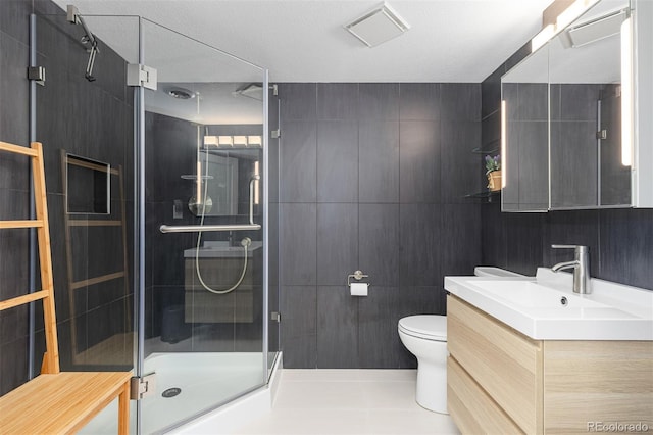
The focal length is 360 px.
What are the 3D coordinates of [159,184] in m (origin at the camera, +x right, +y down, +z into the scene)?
(-0.82, -0.16, 1.74)

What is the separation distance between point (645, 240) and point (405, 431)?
1478 millimetres

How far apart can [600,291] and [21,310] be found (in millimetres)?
2484

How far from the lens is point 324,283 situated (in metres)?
2.77

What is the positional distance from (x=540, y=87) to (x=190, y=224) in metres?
1.91

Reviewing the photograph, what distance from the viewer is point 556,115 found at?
163cm

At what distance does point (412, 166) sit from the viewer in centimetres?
277

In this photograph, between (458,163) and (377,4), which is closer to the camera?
(377,4)

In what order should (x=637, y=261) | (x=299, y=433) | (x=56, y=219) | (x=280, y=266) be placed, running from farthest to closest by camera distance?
(x=280, y=266)
(x=299, y=433)
(x=56, y=219)
(x=637, y=261)

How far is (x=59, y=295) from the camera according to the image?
165 cm

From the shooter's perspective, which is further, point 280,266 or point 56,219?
point 280,266

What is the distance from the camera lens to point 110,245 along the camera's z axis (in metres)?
1.69

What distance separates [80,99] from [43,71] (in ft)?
0.56

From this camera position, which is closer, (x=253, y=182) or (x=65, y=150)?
(x=65, y=150)

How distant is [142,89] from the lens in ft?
5.49

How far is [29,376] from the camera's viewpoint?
1.55 metres

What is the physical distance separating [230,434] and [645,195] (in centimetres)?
217

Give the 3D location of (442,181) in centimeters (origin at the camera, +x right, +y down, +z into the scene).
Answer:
(90, -28, 277)

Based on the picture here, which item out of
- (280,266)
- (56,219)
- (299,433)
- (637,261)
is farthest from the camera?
(280,266)

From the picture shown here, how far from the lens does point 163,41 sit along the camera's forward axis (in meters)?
1.73

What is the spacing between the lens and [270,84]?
2471mm

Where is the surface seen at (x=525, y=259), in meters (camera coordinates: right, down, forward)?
(1.22, 0.26, 2.17)

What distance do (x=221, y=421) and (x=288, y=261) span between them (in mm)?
1164
